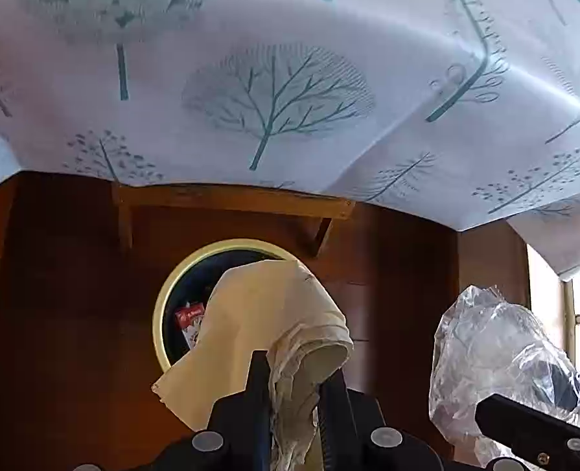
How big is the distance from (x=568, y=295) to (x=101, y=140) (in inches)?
30.94

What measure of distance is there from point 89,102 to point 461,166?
9.62 inches

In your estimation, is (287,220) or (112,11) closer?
(112,11)

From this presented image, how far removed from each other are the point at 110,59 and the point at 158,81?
0.092 ft

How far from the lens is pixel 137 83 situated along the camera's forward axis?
17.7 cm

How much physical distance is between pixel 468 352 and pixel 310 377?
0.073 metres

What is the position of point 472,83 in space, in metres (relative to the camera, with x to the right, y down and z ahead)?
(0.094, -0.080, 0.181)

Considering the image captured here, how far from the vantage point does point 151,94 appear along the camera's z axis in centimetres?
18.7

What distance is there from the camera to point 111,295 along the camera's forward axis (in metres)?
0.679

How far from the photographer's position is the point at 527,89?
183 mm

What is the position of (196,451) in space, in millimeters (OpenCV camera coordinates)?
(-18, 42, 68)

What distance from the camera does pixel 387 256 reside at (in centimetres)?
88.0

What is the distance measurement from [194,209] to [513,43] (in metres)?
0.668

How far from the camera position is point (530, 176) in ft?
0.891

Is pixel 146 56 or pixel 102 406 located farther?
pixel 102 406

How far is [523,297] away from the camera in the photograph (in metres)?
0.627

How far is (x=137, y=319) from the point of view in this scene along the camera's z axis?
684 mm

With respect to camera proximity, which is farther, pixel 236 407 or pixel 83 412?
pixel 83 412

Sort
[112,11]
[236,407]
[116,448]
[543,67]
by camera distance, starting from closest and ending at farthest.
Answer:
[236,407] < [112,11] < [543,67] < [116,448]

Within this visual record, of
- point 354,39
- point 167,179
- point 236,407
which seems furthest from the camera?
point 167,179

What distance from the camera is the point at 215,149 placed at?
24.7 centimetres

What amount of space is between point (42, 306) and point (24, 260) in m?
0.097

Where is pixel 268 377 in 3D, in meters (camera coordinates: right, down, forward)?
(-0.006, 0.038, 0.101)
